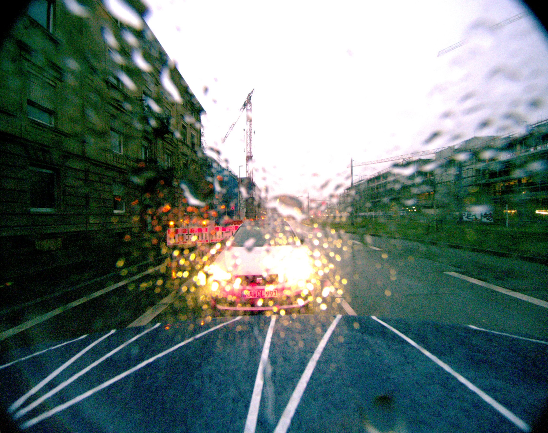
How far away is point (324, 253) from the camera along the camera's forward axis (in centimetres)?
815

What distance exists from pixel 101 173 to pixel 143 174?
2.44m

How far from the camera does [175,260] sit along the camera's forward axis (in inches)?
399

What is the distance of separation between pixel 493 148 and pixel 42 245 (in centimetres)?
6724

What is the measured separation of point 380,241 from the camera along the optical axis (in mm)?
10607

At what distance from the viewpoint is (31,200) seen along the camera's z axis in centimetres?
767

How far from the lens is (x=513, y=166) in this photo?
4222cm

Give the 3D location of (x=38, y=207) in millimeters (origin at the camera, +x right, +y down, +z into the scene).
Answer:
(-9607, -462, 7800)

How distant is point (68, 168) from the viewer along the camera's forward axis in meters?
8.76

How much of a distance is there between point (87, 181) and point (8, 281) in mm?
6301

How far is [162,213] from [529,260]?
19.6 metres

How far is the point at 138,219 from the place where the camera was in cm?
1296

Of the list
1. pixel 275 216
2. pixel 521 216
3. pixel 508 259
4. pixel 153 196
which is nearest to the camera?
pixel 508 259

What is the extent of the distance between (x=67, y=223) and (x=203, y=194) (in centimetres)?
1667

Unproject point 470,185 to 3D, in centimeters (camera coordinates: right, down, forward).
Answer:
(4510, -774, 4440)

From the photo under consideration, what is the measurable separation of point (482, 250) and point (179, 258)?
13.5 meters

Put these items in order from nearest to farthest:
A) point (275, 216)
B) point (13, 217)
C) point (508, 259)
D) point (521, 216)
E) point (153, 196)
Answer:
point (508, 259)
point (13, 217)
point (153, 196)
point (275, 216)
point (521, 216)

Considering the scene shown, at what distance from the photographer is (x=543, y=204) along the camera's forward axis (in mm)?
32824

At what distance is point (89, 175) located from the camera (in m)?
9.68

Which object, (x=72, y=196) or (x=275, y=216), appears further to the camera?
(x=275, y=216)

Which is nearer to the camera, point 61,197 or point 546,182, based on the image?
point 61,197

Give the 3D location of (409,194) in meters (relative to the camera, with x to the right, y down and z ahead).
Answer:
(45.55, -8.17, 65.21)

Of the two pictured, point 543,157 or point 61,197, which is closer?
point 61,197
